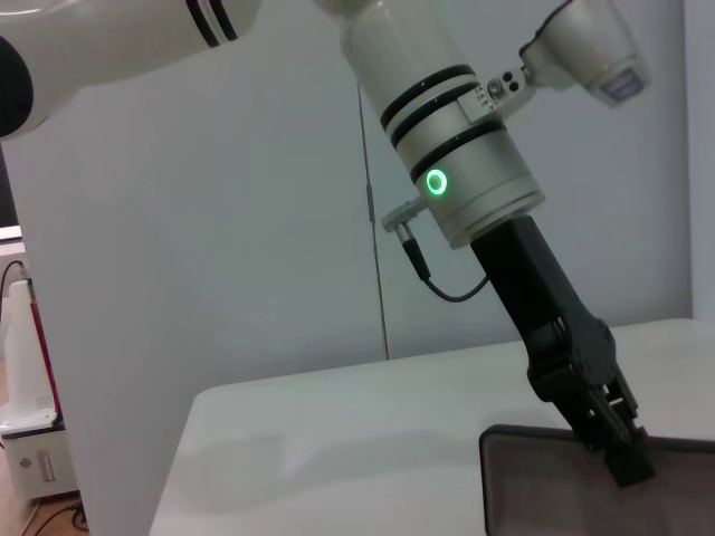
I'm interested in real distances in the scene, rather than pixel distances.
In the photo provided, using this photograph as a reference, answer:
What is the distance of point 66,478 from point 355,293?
4.663 feet

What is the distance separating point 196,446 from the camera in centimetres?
62.8

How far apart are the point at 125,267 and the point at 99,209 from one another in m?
0.069

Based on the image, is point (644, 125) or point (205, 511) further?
point (644, 125)

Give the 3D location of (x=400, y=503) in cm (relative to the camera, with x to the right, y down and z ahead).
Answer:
(2.6, 17.2, 50.2)

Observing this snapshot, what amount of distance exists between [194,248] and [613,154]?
1.599 ft

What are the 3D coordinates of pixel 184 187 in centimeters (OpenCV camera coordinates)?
(-19.6, -9.0, 73.7)

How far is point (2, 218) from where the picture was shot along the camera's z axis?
123.19 inches

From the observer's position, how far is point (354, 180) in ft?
2.465

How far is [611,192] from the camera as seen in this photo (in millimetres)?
792

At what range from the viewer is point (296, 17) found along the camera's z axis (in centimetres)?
70.0

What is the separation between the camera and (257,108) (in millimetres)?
722

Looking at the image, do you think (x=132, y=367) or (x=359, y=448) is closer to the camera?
(x=359, y=448)

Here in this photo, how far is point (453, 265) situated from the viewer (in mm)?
792

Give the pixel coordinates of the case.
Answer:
(549, 491)

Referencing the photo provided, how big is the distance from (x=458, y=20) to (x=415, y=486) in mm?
474

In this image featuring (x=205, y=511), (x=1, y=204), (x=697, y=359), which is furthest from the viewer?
(x=1, y=204)

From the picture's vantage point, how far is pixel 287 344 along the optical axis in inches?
31.31
